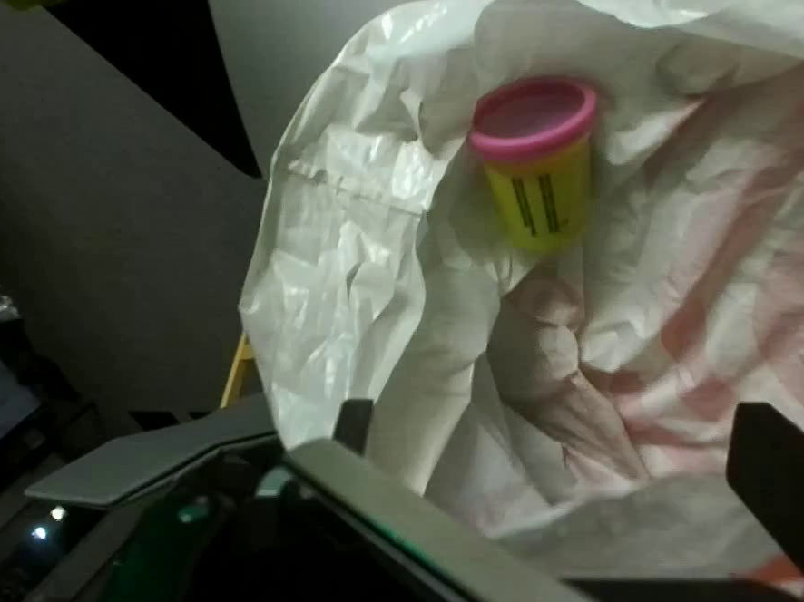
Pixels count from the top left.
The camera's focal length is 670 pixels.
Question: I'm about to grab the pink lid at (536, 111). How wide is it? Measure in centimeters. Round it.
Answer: Maybe 4 cm.

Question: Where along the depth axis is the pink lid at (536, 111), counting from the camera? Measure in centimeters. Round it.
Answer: Depth: 25 cm.

